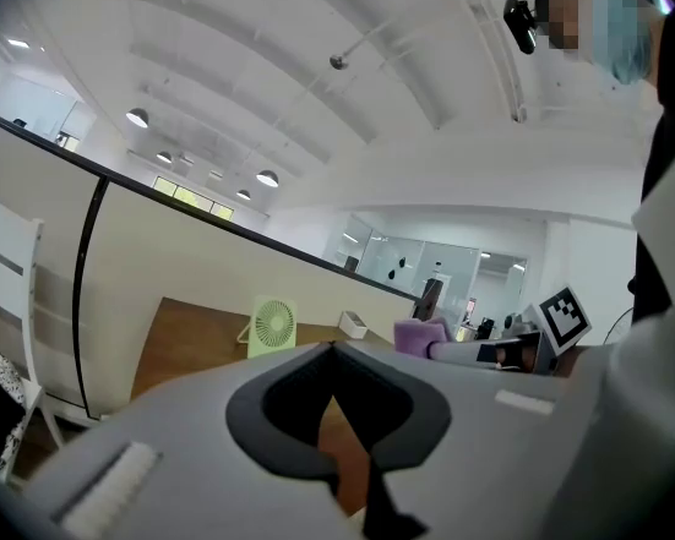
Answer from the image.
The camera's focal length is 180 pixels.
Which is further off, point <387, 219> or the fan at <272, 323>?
point <387, 219>
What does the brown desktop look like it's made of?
Wood or wood-look laminate
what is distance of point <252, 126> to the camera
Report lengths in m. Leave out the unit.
3.60
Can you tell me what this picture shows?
A tilted wide-angle view past a grey and black gripper shows a brown desk with a small green fan beside a partition, in a bright white office with hanging lamps, and part of a person at the right edge.
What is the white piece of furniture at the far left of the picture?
A chair
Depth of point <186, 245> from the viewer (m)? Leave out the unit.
0.45
